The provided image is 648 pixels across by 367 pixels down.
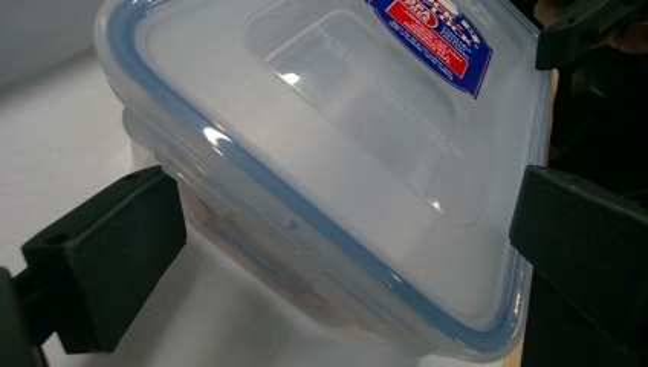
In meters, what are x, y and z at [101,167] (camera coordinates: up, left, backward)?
(0.006, 0.080, -0.119)

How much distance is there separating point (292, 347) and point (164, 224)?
70 mm

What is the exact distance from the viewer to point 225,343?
11.2 centimetres

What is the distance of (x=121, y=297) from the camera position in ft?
0.22

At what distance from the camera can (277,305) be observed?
12.5cm

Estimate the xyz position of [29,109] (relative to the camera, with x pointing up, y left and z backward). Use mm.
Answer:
(26, 104, -117)

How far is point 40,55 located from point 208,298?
113 millimetres

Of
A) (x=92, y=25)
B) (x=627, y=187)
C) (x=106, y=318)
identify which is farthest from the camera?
(x=627, y=187)

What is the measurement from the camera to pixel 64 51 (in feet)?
0.43

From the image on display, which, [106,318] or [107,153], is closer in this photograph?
[106,318]

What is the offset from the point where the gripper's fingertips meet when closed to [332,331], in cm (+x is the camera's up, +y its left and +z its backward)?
(-5.2, 0.7, -1.8)

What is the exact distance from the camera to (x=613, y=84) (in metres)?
0.34

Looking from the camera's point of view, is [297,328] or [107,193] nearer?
[107,193]

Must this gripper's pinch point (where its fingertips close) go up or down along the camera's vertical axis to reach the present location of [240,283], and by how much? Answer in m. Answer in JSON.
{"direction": "down", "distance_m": 0.031}

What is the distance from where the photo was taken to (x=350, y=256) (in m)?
0.08

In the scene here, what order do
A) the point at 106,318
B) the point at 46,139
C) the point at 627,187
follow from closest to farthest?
the point at 106,318
the point at 46,139
the point at 627,187

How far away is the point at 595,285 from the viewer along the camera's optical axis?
0.07m

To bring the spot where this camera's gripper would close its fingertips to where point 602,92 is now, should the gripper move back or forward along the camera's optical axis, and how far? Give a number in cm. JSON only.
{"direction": "forward", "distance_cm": 21.9}

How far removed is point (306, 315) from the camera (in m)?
0.13

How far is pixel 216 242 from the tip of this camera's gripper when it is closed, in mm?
51

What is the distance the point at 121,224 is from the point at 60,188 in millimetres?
65

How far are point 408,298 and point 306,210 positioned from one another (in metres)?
0.03

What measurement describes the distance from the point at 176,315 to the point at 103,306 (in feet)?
0.17

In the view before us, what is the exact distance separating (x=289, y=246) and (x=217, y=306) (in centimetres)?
5.1

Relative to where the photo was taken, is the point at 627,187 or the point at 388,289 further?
the point at 627,187

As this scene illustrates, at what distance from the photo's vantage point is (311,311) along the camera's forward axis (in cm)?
13.0

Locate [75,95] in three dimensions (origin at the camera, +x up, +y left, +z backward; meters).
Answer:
(0.033, 0.095, -0.126)
